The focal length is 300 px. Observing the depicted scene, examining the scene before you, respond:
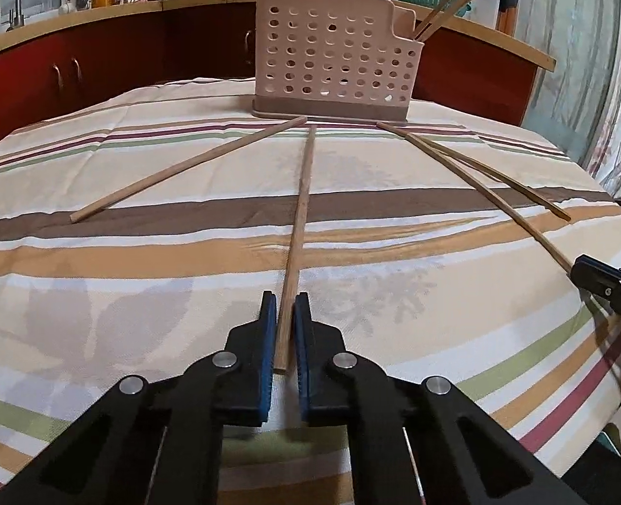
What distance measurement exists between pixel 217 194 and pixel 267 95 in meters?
0.156

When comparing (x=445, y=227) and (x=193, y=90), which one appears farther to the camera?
(x=193, y=90)

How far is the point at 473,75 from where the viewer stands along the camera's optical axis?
556 millimetres

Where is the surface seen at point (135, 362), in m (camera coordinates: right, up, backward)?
(-0.071, -0.047, -0.103)

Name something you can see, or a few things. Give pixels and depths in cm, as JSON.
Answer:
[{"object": "round table", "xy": [43, 304], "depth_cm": 10.8}]

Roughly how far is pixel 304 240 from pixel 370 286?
0.045 m

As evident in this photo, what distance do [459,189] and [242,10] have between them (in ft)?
2.474

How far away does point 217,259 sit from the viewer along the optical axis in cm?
14.8

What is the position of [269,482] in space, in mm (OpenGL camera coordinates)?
(-12, -79, -80)

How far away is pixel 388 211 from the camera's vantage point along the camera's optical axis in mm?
195

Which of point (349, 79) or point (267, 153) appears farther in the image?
point (349, 79)

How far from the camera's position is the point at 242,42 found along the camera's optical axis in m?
0.661

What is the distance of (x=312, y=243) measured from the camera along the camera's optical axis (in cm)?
16.5

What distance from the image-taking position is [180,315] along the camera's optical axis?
12.3 centimetres

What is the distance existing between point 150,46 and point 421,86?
79.1 centimetres

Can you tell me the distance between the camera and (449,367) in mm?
119

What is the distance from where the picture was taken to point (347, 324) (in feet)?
0.431

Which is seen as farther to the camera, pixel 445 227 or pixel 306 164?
pixel 306 164
